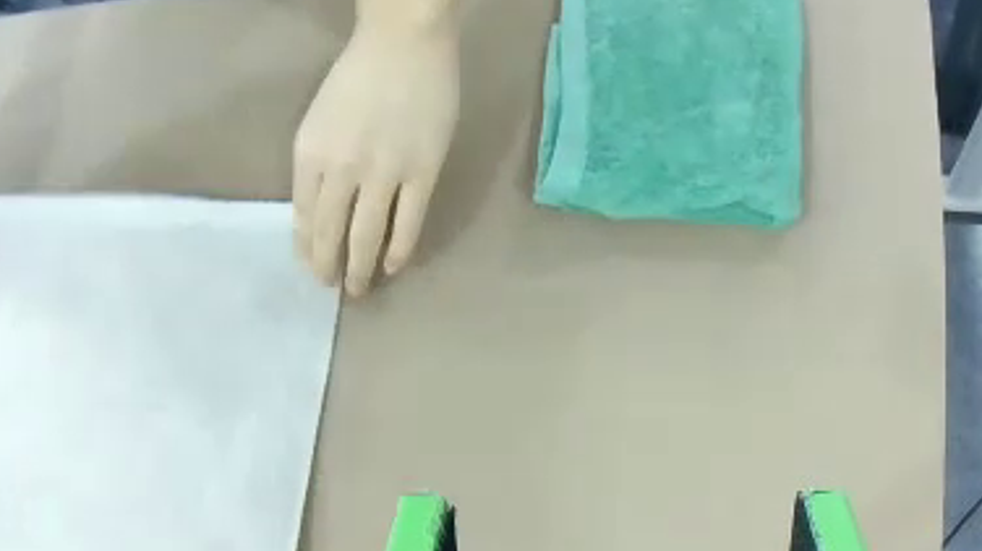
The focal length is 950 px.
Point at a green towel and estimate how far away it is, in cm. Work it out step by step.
Pixel: (675, 77)
Endpoints: (545, 85), (800, 95)
Span in the image = √((800 − 545)² + (95 − 85)²) = 255 px
True span ≈ 16.9 cm
Distance from the camera = focal length × true span / span in the image = 950 × 16.9 / 255 = 63.0 cm
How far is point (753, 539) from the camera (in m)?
0.524
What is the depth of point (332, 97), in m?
0.521
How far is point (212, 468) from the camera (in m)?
0.580
